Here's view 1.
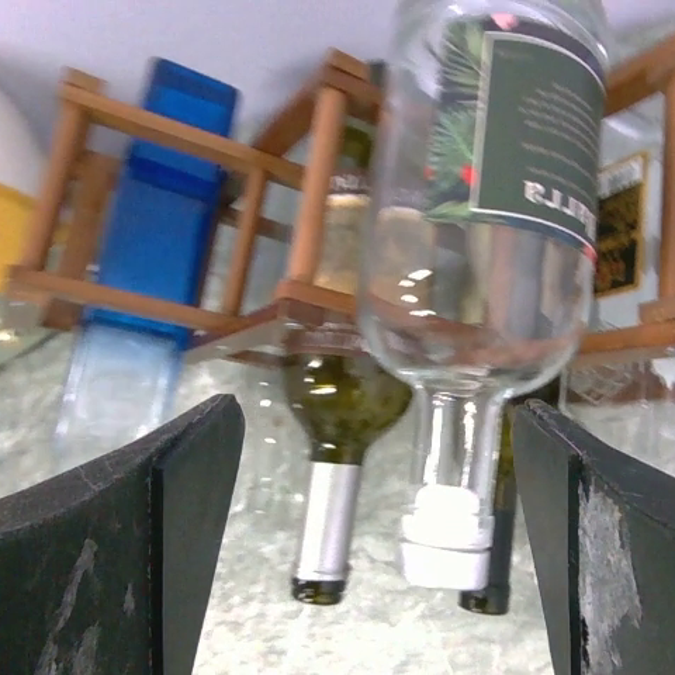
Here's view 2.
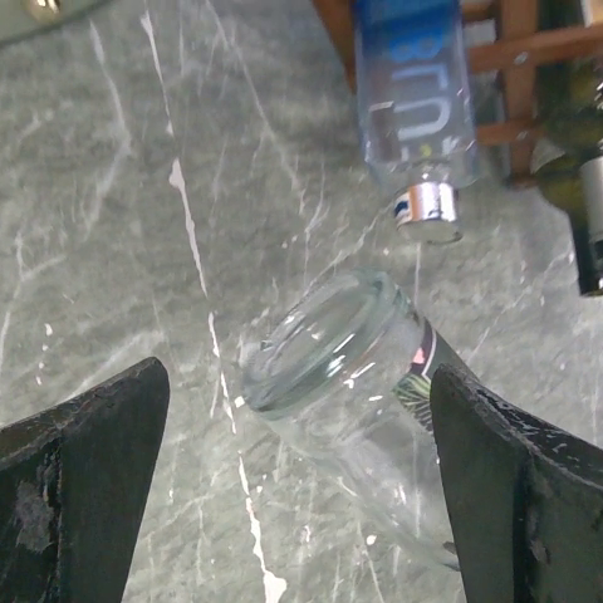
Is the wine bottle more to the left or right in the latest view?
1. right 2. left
1.
